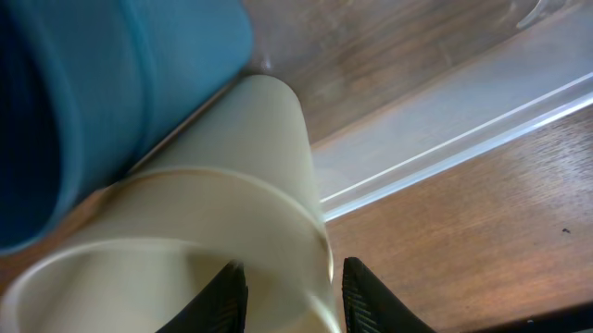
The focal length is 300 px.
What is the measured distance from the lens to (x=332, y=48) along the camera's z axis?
0.765 feet

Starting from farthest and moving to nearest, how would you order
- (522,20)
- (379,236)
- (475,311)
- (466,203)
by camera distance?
(475,311) > (379,236) > (466,203) > (522,20)

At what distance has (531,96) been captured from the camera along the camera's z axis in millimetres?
232

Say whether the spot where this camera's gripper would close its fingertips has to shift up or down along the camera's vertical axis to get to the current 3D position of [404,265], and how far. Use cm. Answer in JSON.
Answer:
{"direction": "down", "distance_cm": 7.0}

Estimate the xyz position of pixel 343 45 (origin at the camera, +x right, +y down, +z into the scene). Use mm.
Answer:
(36, -94, 231)

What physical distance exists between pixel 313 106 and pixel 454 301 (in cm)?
26.7

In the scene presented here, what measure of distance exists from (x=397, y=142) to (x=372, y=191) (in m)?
0.053

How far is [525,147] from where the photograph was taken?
249 mm

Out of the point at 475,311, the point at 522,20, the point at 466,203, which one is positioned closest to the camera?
the point at 522,20

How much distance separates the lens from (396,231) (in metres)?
0.301

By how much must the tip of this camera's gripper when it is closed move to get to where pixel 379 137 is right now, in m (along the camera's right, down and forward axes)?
(0.072, -0.059, 0.165)

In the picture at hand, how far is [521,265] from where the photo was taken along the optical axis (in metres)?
0.299

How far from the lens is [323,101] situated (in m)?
0.252

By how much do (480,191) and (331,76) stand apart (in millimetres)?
171

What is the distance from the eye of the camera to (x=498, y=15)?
0.691 feet

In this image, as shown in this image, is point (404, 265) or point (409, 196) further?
point (404, 265)

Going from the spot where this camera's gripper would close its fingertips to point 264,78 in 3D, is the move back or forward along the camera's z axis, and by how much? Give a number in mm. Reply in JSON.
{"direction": "forward", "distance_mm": 146}

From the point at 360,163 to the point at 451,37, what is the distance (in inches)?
4.73

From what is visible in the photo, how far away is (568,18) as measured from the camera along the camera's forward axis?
20.7cm

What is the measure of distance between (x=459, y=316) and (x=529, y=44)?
0.945ft

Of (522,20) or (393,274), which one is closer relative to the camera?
(522,20)

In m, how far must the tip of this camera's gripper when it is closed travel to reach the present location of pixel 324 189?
0.196

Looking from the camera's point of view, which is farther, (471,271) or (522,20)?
(471,271)

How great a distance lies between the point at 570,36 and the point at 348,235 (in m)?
0.237

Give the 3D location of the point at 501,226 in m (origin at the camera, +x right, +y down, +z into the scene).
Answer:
(0.195, 0.056, 0.284)

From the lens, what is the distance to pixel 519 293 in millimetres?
315

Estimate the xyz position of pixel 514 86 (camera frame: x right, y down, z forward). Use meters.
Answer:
(0.168, -0.062, 0.229)
